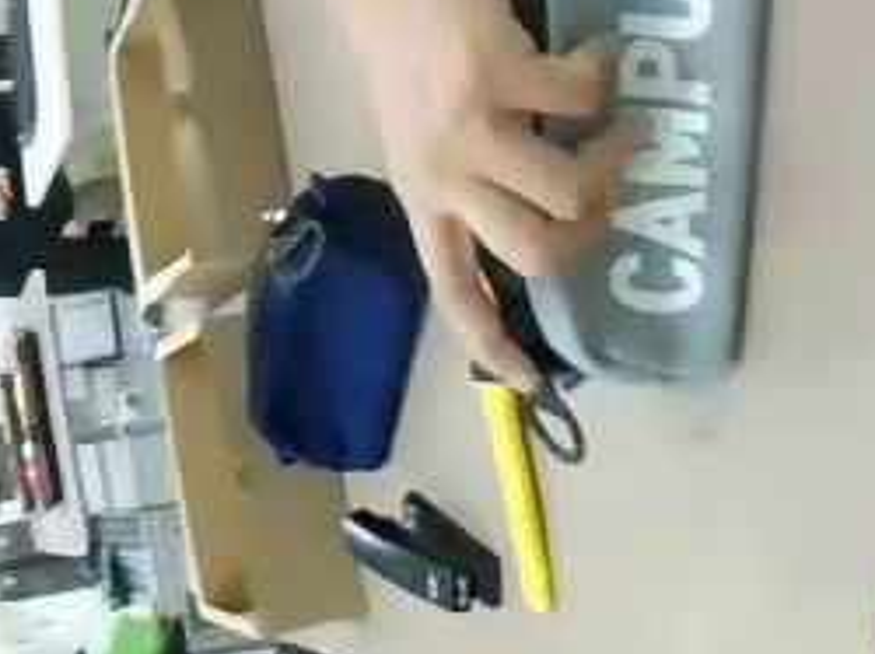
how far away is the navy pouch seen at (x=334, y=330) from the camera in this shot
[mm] 750 mm
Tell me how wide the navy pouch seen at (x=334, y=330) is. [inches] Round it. 4 in
